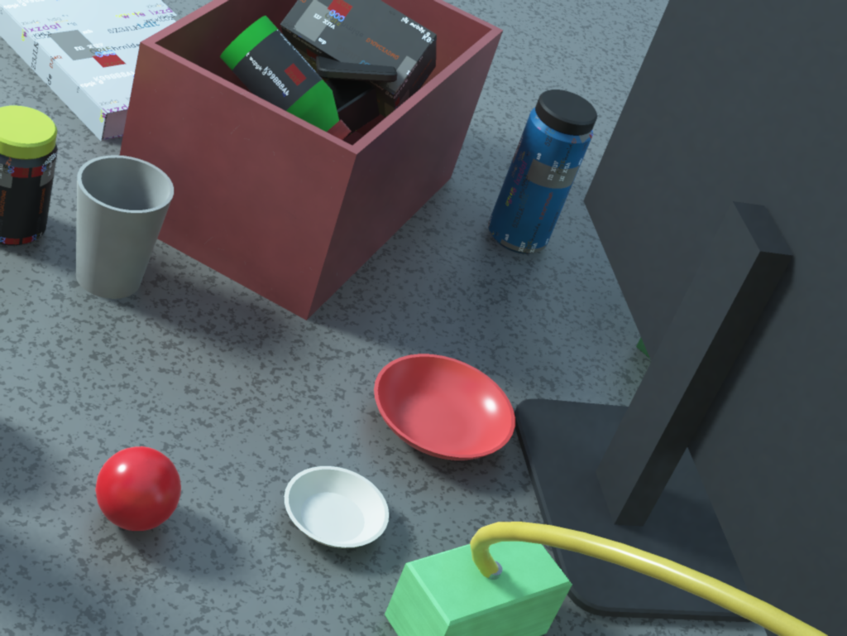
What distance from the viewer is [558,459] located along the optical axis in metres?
1.147

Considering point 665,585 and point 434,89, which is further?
point 434,89

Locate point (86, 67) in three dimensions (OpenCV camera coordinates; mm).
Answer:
(-316, -234, 1350)

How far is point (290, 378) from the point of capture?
3.762ft

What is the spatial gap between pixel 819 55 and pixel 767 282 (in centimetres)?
15.3

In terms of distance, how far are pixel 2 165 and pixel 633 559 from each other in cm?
59.5

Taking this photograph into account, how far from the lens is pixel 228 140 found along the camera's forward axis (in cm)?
115.0

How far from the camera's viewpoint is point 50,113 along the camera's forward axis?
4.367 ft

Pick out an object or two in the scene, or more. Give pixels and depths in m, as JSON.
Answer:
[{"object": "ball", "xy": [138, 489], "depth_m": 0.948}, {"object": "bottle", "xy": [283, 76], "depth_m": 1.171}]

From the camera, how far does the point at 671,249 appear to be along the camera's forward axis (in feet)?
3.675

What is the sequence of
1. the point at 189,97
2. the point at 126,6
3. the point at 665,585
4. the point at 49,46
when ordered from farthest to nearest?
the point at 126,6, the point at 49,46, the point at 189,97, the point at 665,585

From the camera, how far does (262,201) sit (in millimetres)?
1166

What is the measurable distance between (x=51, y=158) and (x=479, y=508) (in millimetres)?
433

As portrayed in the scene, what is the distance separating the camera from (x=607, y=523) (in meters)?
1.106

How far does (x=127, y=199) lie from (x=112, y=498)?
1.002ft

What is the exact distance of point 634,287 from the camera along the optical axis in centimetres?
117.4

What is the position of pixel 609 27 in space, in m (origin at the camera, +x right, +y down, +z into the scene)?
(0.234, -0.365, 1.814)

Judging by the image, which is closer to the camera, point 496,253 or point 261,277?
point 261,277
